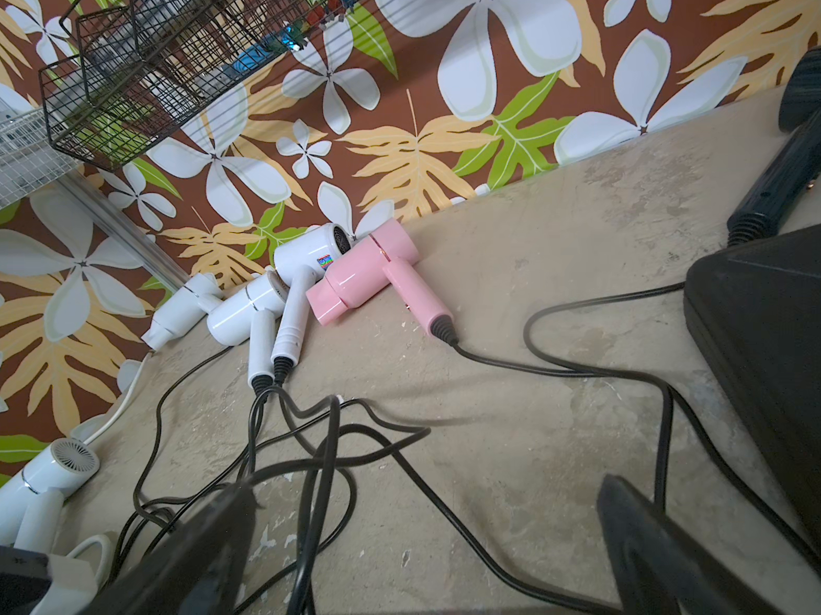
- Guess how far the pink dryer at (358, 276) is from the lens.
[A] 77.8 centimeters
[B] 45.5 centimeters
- [B] 45.5 centimeters
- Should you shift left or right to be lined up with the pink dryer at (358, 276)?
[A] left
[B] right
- [A] left
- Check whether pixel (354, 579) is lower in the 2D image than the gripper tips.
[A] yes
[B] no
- [A] yes
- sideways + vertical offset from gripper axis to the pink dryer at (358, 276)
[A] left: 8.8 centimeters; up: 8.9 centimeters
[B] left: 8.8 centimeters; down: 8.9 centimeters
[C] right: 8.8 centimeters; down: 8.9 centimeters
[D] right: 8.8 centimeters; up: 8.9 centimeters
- [B] left: 8.8 centimeters; down: 8.9 centimeters
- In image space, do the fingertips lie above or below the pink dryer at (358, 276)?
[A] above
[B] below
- [B] below
